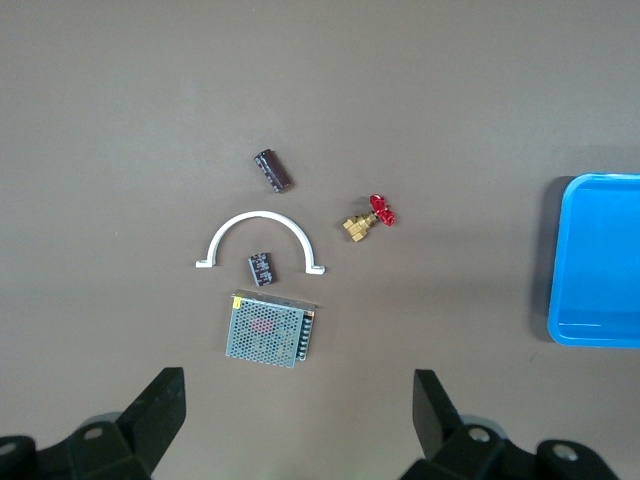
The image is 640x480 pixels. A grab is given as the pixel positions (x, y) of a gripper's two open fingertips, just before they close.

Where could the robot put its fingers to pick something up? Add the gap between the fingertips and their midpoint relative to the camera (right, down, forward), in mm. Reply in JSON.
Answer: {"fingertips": [[249, 271], [277, 263]], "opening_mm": 46, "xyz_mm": [-94, 37, 614]}

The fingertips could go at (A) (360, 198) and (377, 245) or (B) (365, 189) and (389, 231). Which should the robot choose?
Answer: B

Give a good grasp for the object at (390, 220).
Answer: [[371, 185], [390, 231]]

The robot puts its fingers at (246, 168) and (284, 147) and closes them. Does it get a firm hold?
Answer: Yes

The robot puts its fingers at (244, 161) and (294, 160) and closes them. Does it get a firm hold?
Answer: Yes

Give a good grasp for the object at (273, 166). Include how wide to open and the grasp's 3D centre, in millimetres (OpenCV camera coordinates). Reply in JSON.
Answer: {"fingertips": [[262, 179], [286, 162]], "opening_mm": 46, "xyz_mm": [-74, -111, 591]}

